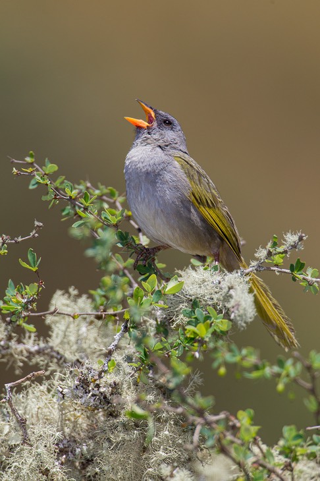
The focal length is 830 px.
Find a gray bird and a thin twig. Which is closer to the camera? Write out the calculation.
Gray bird: pixel (187, 209), depth: about 56.4 cm
Thin twig: pixel (74, 314), depth: about 44.4 cm
Depths: 44.4 < 56.4
Closer to the camera: thin twig
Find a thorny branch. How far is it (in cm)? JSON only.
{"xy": [91, 213], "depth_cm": 46.1}
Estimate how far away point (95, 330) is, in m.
0.478
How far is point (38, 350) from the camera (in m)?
0.449
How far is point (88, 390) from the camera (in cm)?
40.9
